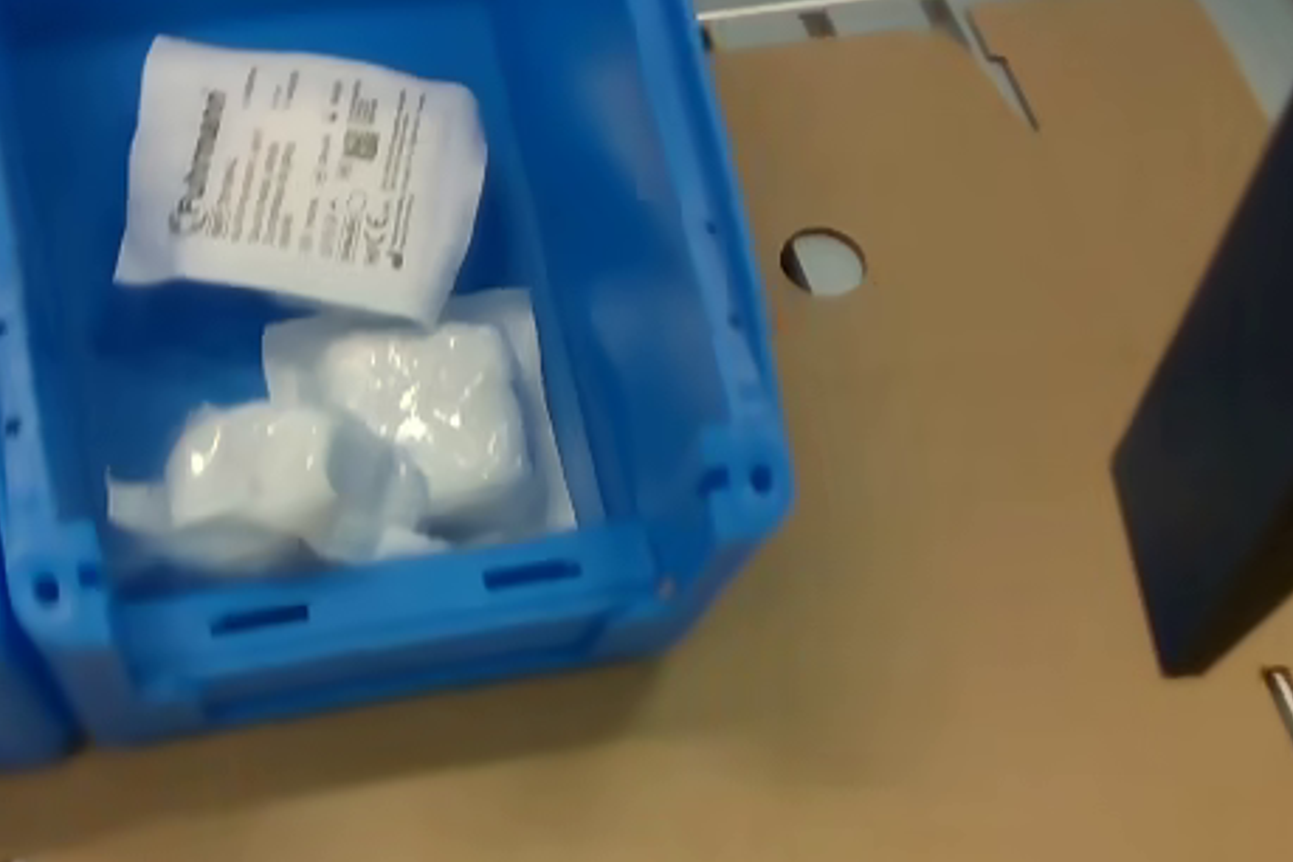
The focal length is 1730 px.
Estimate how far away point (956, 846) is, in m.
0.41
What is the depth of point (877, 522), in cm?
45.7
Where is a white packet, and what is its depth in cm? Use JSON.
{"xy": [316, 178], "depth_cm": 42.4}
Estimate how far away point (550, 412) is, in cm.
43.4
